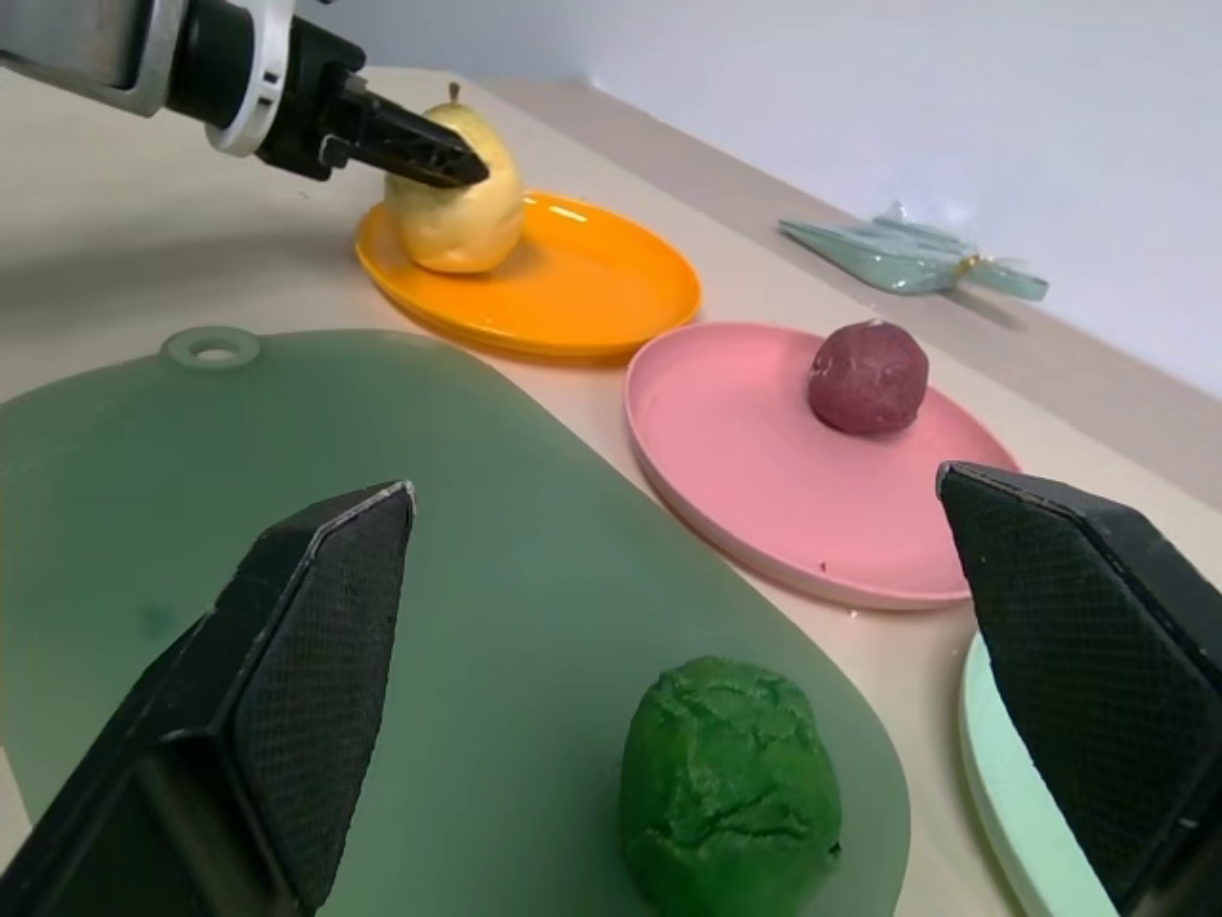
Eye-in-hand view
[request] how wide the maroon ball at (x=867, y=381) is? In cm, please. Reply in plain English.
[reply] Width-wise, the maroon ball at (x=867, y=381) comes in at 5.5 cm.
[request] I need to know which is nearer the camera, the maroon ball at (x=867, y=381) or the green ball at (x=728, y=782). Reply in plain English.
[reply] Out of the maroon ball at (x=867, y=381) and the green ball at (x=728, y=782), closest to the camera is the green ball.
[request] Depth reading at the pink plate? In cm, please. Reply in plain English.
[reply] The pink plate lies at roughly 37.2 cm from the camera.
